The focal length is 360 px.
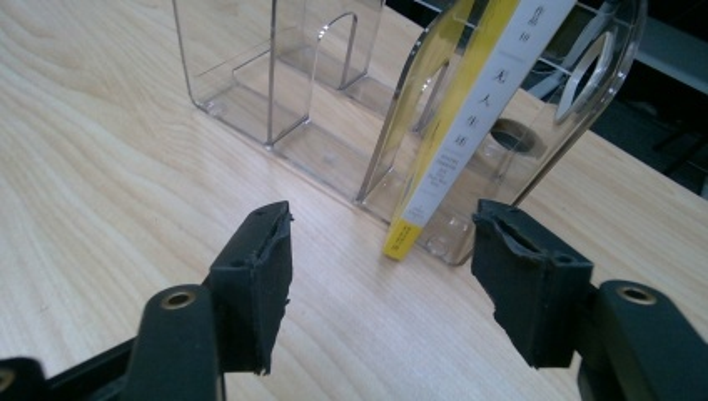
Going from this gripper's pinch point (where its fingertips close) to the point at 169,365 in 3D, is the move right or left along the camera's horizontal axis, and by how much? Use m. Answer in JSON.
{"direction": "left", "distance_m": 0.035}

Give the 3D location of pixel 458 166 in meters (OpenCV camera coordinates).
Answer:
(0.046, -0.015, 0.159)

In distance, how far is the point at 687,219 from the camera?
31.2 cm

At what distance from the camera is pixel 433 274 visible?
0.764ft

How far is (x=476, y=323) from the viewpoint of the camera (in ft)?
0.716

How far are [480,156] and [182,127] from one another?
0.240 metres

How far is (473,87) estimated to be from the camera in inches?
5.21

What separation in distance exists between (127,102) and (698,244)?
47.0 centimetres

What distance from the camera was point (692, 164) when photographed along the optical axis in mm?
1461

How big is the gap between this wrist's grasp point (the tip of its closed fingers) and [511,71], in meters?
0.070

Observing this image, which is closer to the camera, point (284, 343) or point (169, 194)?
point (284, 343)

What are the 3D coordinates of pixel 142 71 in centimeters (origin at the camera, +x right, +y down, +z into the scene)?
(-17.5, -10.9, 30.0)

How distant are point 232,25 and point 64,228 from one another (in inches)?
7.42

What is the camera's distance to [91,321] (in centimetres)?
17.9

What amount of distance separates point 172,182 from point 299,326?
127 mm

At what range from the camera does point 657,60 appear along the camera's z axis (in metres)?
1.393

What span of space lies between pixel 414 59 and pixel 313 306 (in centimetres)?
14.4

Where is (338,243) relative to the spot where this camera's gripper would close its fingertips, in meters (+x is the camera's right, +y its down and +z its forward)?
(-0.018, 0.019, 0.122)

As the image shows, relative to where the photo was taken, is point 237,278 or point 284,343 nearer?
point 237,278

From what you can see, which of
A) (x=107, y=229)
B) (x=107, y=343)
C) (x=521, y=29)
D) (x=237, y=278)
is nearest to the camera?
(x=237, y=278)

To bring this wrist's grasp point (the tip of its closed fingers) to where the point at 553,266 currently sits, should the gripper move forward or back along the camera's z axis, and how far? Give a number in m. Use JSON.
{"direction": "back", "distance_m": 0.044}

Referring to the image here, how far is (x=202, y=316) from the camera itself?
0.197 ft

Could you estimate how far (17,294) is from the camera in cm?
18.1

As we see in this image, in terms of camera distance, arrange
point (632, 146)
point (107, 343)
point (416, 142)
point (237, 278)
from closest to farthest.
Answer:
point (237, 278) < point (107, 343) < point (416, 142) < point (632, 146)

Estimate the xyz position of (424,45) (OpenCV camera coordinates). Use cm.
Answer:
(3.8, -8.1, 18.8)

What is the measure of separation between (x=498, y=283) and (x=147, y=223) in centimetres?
20.6

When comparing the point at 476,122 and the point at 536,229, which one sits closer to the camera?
the point at 536,229
